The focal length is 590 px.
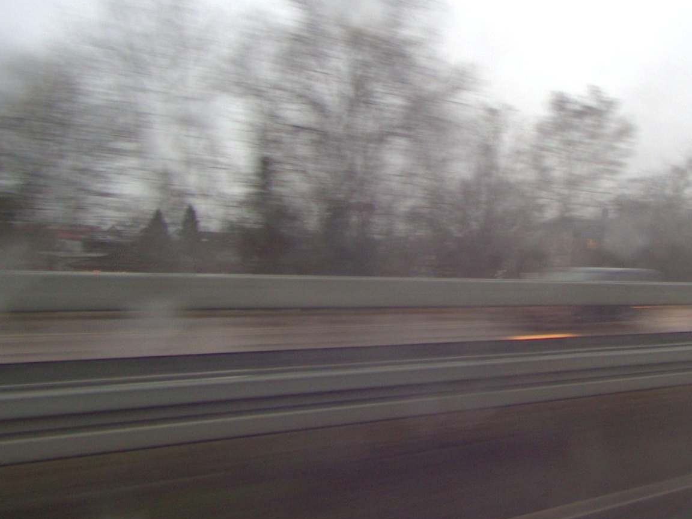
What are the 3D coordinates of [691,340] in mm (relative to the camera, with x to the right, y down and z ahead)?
(3415, 772, 5418)

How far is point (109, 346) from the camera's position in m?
3.30

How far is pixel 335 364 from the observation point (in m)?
3.80

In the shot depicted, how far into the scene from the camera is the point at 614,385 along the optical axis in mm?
4244

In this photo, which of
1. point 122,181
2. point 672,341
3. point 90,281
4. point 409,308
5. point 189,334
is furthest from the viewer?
point 122,181

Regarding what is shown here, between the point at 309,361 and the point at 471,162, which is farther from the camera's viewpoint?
the point at 471,162

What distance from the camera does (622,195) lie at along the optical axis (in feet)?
86.9

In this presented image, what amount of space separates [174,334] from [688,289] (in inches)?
166

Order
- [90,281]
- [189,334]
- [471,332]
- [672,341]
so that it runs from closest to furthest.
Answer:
[189,334], [471,332], [672,341], [90,281]

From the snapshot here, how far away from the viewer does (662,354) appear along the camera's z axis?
4.42 meters

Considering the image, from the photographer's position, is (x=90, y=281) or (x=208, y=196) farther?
(x=208, y=196)

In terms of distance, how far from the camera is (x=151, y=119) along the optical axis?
71.8 feet

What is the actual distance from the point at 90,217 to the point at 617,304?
64.0ft

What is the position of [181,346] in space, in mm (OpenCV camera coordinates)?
(-906, 472, 3528)

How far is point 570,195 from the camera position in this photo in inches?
1048

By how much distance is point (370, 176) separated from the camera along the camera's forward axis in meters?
19.8

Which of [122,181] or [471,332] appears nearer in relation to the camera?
[471,332]

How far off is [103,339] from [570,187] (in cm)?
2645

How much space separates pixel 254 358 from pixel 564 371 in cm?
216

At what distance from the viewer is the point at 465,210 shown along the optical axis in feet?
87.6

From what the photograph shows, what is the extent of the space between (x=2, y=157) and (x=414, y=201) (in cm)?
1663

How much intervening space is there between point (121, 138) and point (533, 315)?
901 inches

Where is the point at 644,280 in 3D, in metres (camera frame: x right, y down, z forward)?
(2.63, 0.18, 4.90)
